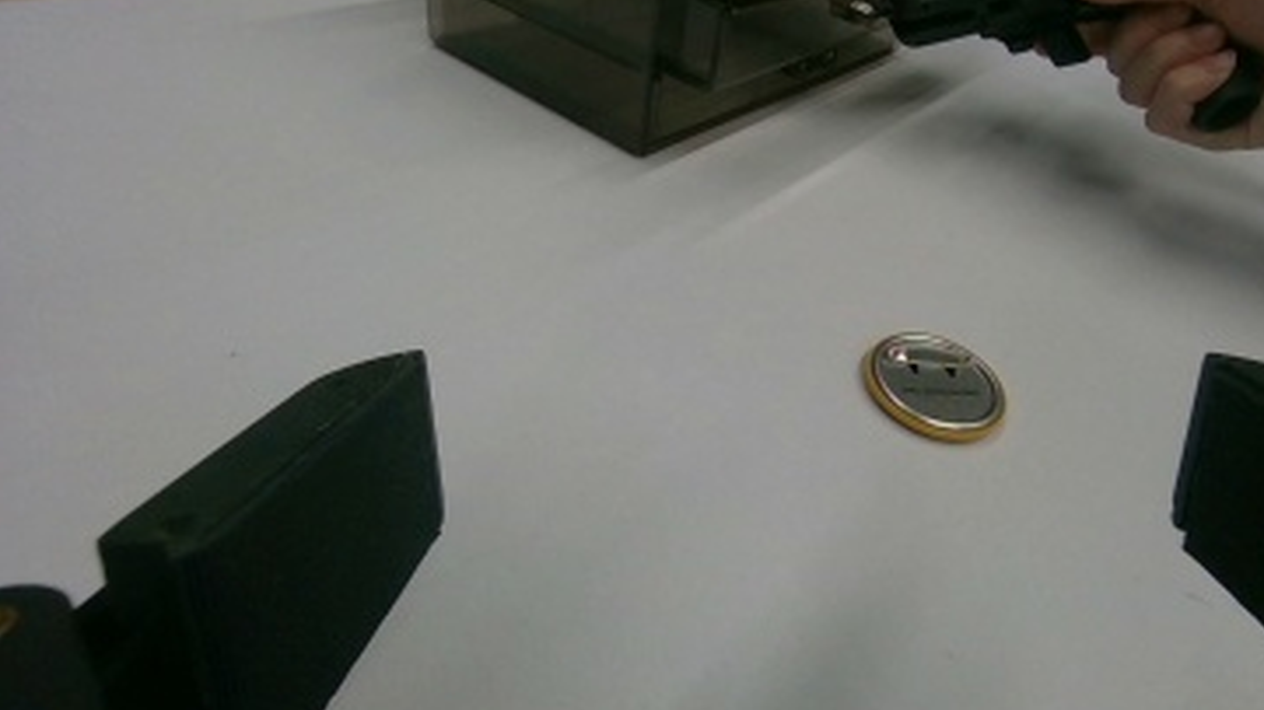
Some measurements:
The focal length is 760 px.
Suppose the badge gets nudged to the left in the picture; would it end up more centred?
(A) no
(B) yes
(B)
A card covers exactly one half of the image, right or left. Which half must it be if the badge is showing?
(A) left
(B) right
(A)
